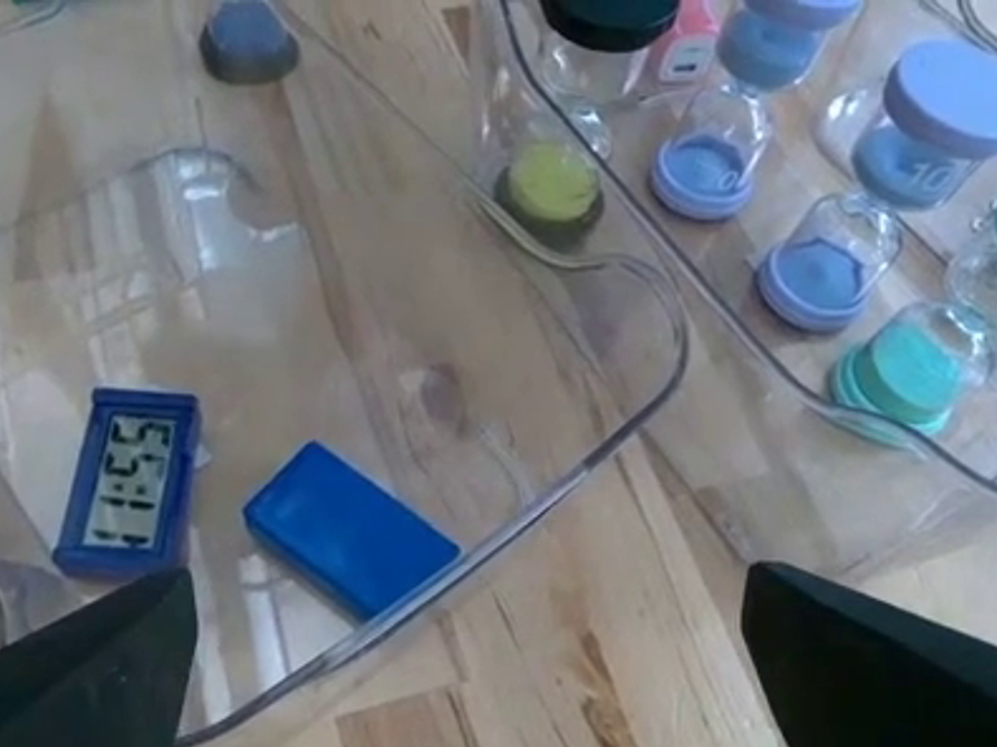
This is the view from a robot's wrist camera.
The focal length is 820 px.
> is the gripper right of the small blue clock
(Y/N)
Y
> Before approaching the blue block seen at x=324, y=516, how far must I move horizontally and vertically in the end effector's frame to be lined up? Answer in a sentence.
Move the gripper 1.5 inches left and 2.1 inches down.
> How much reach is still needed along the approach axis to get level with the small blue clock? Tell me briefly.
5.1 inches from the fingertips.
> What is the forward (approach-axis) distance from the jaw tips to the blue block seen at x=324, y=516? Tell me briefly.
Roughly 5.4 inches ahead of the tips.
